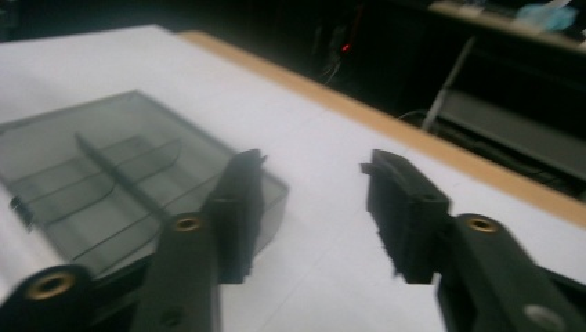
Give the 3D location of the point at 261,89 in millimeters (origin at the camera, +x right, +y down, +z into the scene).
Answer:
(-43, -112, 432)

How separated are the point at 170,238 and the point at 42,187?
0.233 metres

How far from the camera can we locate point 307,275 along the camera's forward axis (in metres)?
0.211

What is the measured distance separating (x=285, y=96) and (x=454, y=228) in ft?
1.233

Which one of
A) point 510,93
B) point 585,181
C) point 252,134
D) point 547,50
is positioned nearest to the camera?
point 252,134

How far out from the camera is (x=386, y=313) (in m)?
0.199

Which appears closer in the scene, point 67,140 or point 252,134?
point 67,140

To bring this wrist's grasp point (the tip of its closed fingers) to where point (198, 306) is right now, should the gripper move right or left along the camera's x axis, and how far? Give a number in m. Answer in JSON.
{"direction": "left", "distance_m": 0.025}

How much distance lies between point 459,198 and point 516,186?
0.427 feet

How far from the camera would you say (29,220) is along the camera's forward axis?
15.8 cm

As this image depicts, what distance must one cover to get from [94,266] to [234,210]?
168mm

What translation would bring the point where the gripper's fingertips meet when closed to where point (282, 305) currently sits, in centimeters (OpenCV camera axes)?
(-1.5, 8.0, 8.0)

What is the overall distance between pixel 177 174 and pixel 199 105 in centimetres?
13.2

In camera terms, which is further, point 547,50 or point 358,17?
point 358,17

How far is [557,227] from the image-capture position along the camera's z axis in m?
0.297

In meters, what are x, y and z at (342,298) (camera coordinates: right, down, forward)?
(0.034, 0.089, 0.203)

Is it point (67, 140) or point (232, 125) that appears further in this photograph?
point (232, 125)

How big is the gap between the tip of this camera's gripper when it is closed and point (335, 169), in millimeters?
204

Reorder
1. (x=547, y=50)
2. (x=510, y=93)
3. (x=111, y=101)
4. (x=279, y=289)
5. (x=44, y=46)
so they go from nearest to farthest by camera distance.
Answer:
(x=279, y=289) → (x=111, y=101) → (x=44, y=46) → (x=547, y=50) → (x=510, y=93)

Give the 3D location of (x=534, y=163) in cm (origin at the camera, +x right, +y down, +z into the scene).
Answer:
(130.4, -1.6, 160.0)

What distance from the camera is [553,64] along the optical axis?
1.181 meters

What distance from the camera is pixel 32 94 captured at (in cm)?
32.6

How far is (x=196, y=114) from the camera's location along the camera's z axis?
1.149 ft

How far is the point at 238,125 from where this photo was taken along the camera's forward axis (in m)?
0.348

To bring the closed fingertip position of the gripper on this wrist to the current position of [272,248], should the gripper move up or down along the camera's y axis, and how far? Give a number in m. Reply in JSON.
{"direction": "down", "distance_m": 0.053}

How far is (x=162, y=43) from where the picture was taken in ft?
1.669

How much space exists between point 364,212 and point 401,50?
1512 millimetres
